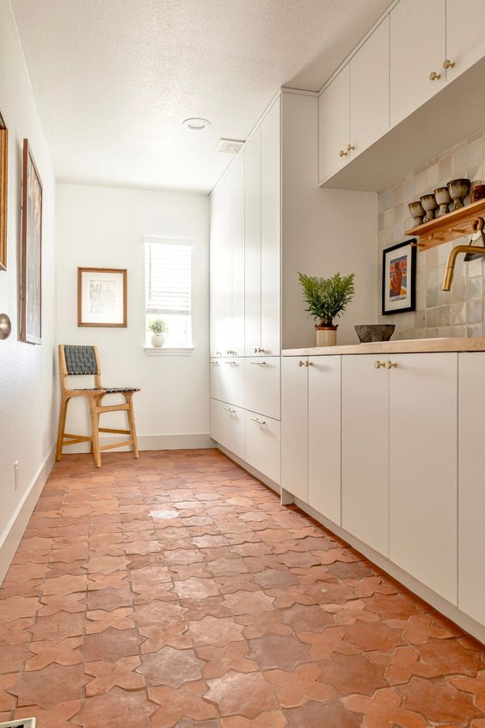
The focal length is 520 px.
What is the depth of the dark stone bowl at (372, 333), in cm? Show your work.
Opposite edges: (354, 330), (394, 329)
True span ≈ 19.3 cm
Apparent span = √((394 − 354)² + (330 − 329)²) = 40 px
Distance = focal length × true span / apparent span = 520 × 19.3 / 40 = 250.9 cm
